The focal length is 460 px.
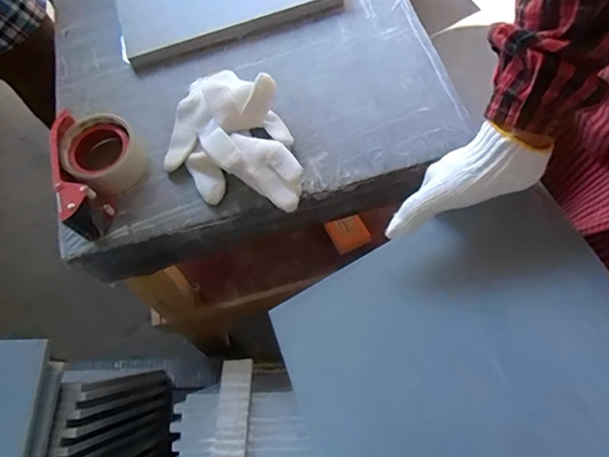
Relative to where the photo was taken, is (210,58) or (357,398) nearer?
(357,398)

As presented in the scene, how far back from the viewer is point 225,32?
60.5 cm

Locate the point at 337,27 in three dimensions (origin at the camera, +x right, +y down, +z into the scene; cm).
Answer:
(4.4, -26.8, 60.7)

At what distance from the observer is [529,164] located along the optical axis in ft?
1.194

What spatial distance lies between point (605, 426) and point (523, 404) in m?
0.057

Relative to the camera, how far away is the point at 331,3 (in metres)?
0.621

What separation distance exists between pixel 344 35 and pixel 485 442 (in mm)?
491

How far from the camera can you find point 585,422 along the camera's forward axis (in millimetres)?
350

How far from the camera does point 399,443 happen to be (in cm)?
42.1

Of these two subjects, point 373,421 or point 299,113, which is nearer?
point 373,421

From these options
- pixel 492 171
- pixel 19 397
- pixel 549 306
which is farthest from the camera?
pixel 19 397

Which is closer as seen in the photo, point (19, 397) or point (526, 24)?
point (526, 24)

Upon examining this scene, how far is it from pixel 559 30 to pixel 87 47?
1.977ft

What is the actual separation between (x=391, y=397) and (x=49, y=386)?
0.441m

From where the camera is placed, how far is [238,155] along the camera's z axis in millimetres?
500

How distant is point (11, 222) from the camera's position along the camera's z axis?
1.245m

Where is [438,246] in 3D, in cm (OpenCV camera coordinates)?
(13.5, 1.7, 46.8)

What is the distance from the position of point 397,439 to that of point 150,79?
514 millimetres

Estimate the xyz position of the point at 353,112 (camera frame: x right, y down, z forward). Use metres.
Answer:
(0.060, -0.141, 0.555)

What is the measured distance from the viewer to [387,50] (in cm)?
59.2

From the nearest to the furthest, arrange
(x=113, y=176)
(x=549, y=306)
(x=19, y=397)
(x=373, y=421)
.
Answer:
(x=549, y=306), (x=373, y=421), (x=113, y=176), (x=19, y=397)

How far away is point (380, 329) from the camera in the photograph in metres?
0.476

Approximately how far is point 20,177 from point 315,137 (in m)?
1.237
